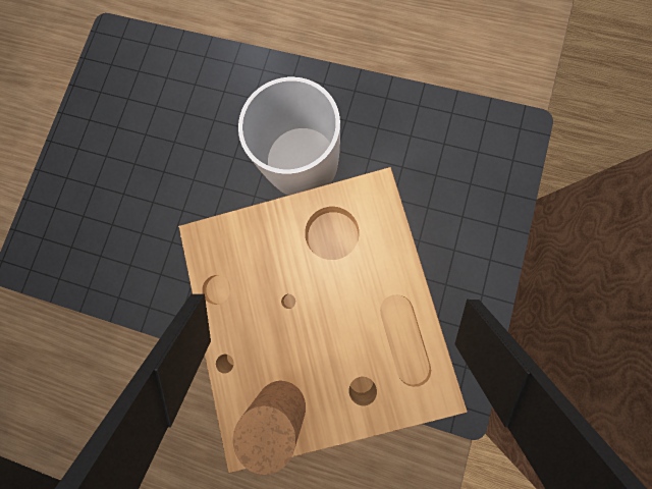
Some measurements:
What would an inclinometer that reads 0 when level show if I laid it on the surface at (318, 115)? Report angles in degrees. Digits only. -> 88
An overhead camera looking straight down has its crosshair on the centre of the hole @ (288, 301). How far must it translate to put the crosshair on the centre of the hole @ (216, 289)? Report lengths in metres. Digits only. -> 0.057
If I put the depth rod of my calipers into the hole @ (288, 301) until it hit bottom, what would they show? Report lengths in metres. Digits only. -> 0.010
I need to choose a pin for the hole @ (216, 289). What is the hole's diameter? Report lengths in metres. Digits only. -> 0.023
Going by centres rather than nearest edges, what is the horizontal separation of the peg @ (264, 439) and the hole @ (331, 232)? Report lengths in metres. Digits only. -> 0.133
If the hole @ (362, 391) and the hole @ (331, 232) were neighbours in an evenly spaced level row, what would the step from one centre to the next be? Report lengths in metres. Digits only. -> 0.118
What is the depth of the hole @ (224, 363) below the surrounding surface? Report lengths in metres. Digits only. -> 0.022
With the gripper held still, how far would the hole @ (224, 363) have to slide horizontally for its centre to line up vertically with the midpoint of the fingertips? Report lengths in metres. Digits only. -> 0.098
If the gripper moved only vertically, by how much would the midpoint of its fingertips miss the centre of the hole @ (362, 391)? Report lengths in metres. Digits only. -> 0.065
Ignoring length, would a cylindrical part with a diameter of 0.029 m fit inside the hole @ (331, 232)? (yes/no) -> Yes.
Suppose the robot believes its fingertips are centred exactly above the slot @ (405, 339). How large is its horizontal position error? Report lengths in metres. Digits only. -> 0.054
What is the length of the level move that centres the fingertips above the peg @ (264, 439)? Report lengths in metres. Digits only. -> 0.087
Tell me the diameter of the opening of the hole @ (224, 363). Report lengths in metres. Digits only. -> 0.014
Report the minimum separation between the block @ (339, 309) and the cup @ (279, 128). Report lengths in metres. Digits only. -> 0.007
